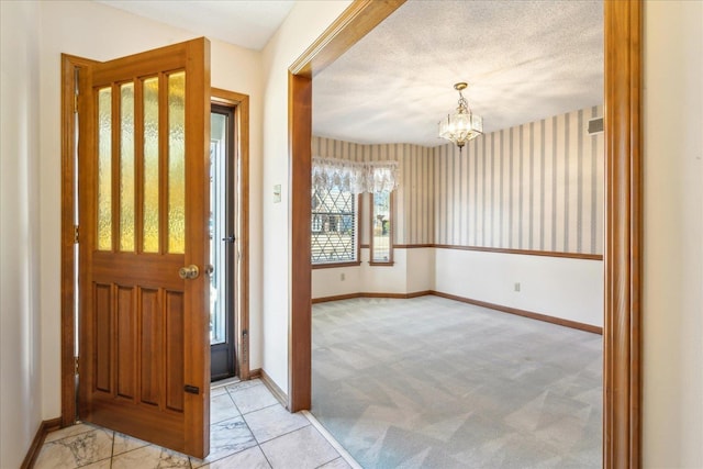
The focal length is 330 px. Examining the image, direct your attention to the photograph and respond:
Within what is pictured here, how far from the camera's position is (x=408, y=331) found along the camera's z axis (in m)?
3.83

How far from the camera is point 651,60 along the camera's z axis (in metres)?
0.66

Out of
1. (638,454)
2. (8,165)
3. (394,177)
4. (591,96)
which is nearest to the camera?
(638,454)

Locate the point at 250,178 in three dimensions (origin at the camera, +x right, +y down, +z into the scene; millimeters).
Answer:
(-769, -429, 2537)

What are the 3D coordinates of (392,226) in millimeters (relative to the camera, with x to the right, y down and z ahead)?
(693, -129, 5574)

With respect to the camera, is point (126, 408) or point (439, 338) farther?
point (439, 338)

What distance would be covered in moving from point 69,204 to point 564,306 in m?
4.92

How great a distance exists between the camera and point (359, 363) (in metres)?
2.93

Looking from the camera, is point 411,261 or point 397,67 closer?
point 397,67

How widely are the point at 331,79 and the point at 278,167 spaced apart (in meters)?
1.35

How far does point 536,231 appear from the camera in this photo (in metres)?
4.41

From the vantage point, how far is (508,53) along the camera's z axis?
8.61ft

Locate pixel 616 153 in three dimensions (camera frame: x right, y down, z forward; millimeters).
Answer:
(564, -173, 705)

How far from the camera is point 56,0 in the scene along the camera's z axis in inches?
75.6

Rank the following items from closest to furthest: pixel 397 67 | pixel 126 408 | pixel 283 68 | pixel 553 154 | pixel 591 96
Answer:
pixel 126 408 < pixel 283 68 < pixel 397 67 < pixel 591 96 < pixel 553 154

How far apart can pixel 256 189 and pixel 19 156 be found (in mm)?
1302

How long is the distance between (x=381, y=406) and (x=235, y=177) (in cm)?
197

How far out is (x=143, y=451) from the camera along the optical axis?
174cm

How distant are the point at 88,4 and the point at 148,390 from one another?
231 centimetres

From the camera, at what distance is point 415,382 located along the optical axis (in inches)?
101

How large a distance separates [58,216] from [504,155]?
4916 mm

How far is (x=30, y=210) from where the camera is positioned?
5.70ft

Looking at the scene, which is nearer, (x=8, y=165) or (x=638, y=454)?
(x=638, y=454)
